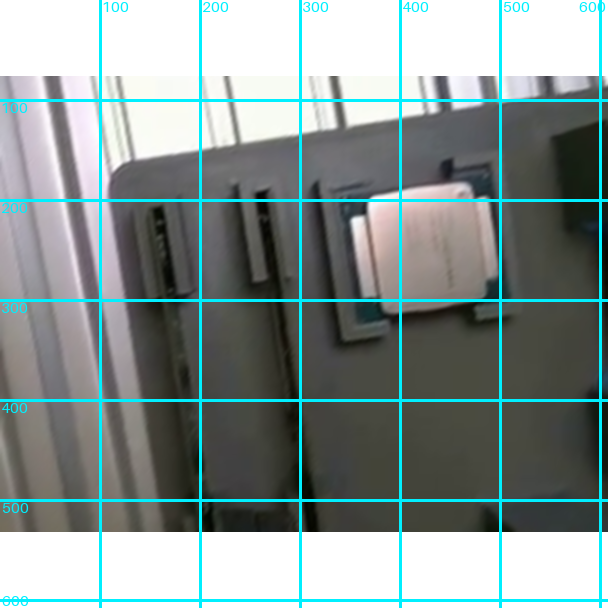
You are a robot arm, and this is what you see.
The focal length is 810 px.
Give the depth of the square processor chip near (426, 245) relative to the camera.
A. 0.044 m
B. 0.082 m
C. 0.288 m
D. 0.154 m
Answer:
C
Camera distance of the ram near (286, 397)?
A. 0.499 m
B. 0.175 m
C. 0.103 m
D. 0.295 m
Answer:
D
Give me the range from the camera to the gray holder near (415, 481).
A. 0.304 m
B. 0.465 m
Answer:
A
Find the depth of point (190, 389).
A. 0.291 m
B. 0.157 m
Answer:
A
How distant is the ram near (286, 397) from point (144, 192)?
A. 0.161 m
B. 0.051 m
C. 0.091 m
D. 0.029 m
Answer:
C
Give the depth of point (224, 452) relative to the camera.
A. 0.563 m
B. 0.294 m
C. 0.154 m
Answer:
B
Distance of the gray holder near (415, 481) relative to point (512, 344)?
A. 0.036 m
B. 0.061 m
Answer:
B
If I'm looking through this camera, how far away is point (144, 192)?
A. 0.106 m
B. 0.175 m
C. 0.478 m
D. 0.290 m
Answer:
D
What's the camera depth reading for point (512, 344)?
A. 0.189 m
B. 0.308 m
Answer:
B
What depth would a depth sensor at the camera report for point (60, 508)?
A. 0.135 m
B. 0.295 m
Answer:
B
